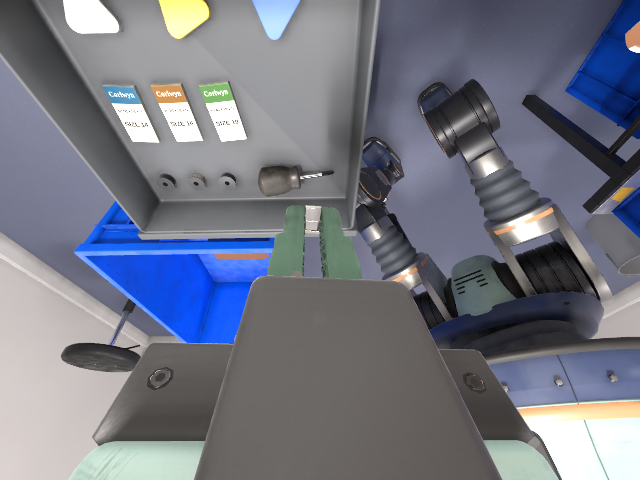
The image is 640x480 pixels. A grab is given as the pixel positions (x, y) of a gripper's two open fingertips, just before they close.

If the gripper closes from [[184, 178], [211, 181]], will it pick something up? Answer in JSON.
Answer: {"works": true}

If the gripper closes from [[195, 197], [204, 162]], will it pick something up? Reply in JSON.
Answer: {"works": false, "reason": "blocked"}

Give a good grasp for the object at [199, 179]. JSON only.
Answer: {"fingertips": [[183, 179], [212, 181]]}

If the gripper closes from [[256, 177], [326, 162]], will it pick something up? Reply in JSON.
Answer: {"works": true}

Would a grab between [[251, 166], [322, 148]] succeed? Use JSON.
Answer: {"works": false, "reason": "slips"}

